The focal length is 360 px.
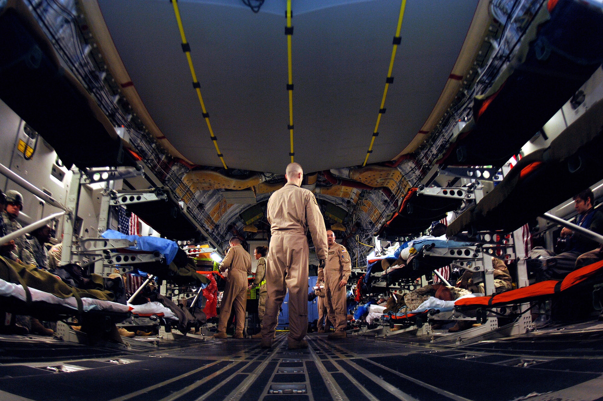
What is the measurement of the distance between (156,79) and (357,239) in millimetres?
10682

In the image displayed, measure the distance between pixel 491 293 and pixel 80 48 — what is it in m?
6.19

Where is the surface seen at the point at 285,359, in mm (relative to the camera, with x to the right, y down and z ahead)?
(-110, 1100, 2488)

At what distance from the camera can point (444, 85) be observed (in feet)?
19.6

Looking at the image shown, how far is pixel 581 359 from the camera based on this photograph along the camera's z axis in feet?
5.04

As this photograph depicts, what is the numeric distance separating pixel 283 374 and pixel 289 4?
4.36m

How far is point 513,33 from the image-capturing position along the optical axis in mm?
4543

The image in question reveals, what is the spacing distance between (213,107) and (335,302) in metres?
3.94

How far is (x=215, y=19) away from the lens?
466 cm

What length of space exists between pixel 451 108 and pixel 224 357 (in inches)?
226

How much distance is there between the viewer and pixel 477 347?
8.80 ft

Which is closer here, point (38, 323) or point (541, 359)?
point (541, 359)

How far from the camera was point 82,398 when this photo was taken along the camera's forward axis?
1160 millimetres

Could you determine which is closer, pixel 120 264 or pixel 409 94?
pixel 120 264

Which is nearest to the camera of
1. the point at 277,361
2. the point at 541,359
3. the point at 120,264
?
the point at 541,359

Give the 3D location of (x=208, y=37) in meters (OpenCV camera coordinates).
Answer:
(-1.28, -2.23, 4.92)

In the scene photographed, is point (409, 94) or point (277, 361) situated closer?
point (277, 361)

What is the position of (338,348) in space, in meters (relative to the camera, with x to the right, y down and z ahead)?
(0.36, 1.42, 3.45)

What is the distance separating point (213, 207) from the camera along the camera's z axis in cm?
1152

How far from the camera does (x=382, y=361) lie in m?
2.15

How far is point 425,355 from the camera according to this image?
2365 mm

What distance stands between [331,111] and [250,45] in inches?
77.6

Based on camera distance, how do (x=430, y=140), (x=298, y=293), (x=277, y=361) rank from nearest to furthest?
(x=277, y=361), (x=298, y=293), (x=430, y=140)
